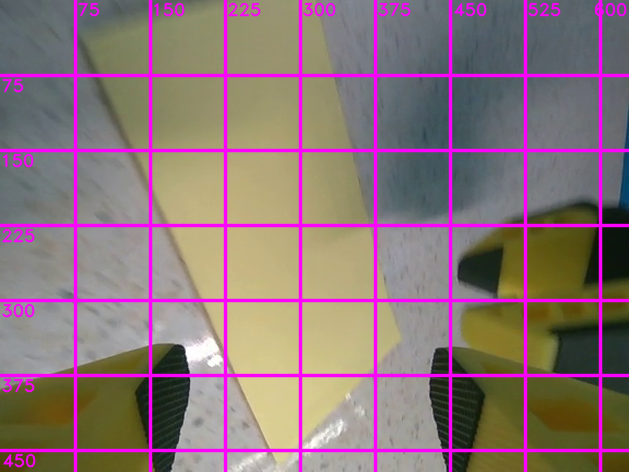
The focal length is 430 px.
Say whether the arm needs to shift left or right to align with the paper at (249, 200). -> left
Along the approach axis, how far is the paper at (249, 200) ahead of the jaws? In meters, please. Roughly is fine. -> 0.09m
